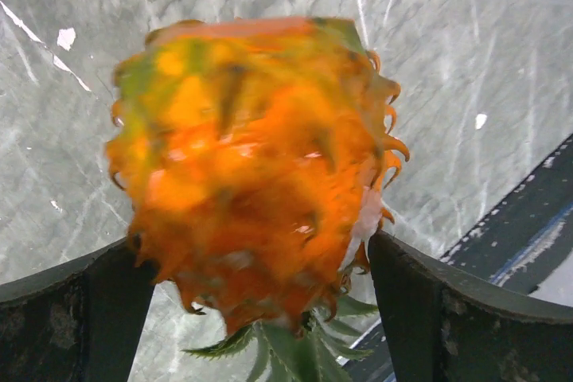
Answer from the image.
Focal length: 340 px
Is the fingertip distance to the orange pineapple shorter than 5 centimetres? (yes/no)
No.
